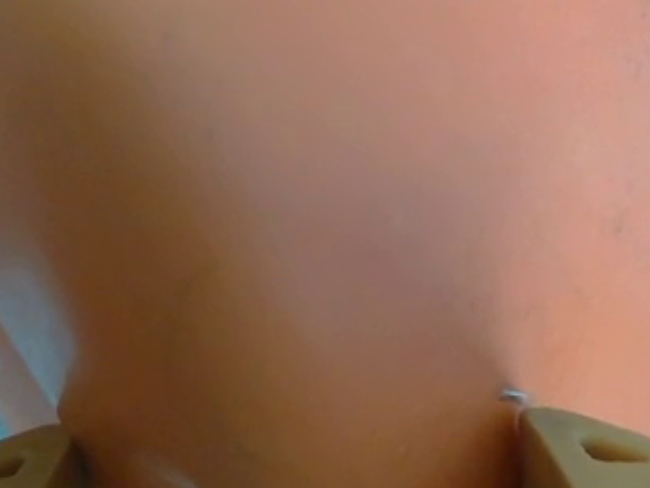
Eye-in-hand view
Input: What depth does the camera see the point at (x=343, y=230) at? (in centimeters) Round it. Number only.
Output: 7
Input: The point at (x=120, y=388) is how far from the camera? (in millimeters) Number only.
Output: 73
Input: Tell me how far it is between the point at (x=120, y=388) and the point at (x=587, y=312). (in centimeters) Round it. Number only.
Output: 6
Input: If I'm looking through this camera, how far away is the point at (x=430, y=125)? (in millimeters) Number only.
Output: 75
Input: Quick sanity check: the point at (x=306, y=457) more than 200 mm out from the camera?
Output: No.
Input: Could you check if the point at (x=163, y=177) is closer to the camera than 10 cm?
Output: Yes.
